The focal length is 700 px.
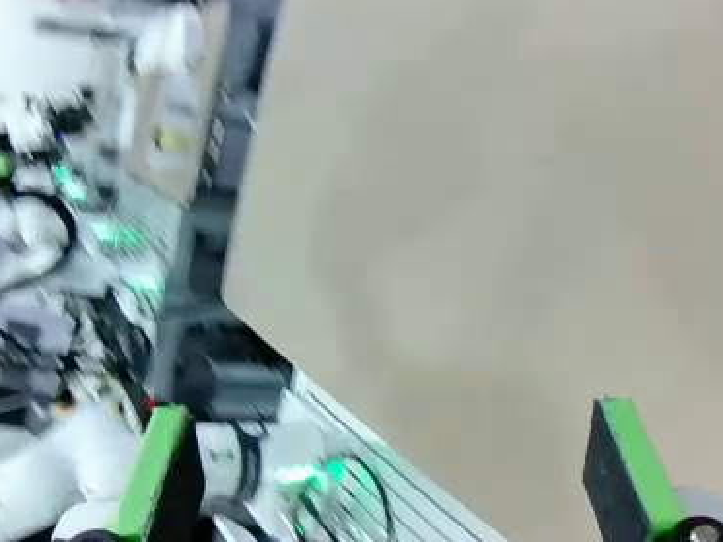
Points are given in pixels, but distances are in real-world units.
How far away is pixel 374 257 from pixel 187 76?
1276mm

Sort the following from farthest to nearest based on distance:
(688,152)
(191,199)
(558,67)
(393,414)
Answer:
(191,199) → (393,414) → (558,67) → (688,152)

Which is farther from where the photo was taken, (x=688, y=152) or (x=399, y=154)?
(x=399, y=154)

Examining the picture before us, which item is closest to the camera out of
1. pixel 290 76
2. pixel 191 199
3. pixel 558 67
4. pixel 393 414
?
pixel 558 67

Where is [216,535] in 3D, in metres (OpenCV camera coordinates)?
(-0.286, 0.526, 1.315)

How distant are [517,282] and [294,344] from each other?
1.386 feet

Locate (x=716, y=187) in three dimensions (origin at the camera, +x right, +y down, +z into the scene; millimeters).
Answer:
(245, -55, 444)

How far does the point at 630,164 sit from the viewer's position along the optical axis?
1.680ft

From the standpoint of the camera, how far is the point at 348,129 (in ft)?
2.932

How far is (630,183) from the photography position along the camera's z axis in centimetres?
51.0

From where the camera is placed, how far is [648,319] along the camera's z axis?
484mm

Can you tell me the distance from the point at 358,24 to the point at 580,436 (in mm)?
622

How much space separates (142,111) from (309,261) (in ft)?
4.895

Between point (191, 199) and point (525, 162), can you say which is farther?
point (191, 199)

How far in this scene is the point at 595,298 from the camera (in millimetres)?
531

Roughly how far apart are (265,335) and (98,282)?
1.223 meters

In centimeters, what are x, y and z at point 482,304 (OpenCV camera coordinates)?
(11.2, 3.1, 64.4)

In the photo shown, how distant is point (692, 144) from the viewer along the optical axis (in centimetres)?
46.3

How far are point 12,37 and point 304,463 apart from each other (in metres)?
4.423

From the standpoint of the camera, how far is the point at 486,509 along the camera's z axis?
603 millimetres

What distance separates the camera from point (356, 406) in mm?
803

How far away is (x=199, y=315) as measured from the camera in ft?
6.960

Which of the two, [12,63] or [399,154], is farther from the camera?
[12,63]
